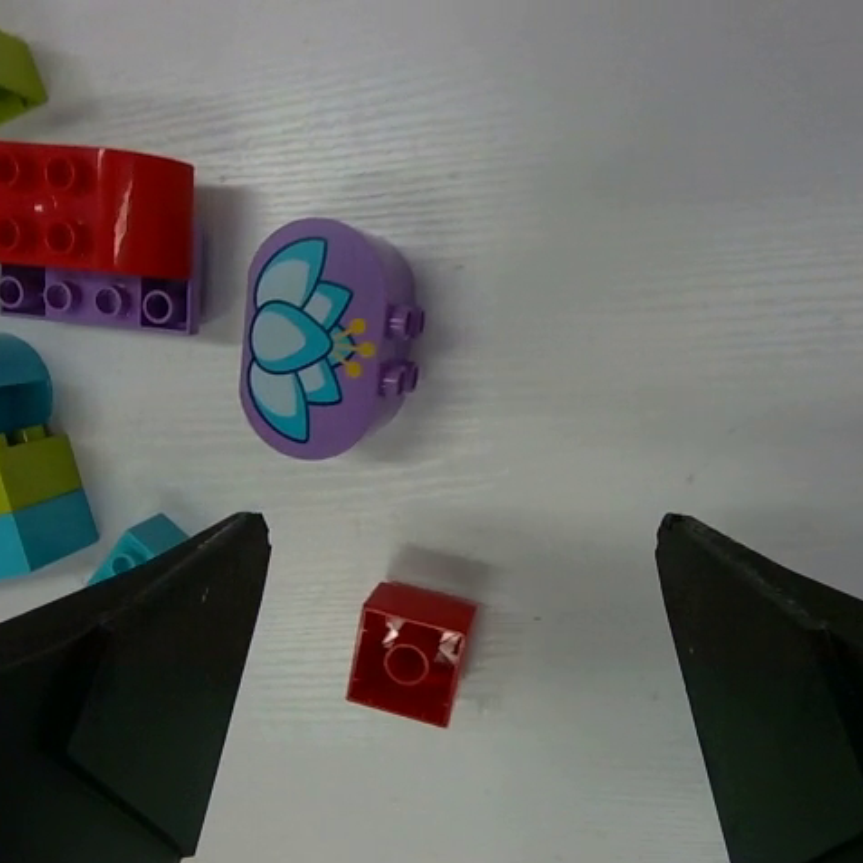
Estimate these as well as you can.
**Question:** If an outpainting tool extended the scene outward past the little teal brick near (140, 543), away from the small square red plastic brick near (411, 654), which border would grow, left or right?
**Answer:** left

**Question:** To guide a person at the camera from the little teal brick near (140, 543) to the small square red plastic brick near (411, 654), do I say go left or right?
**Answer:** right

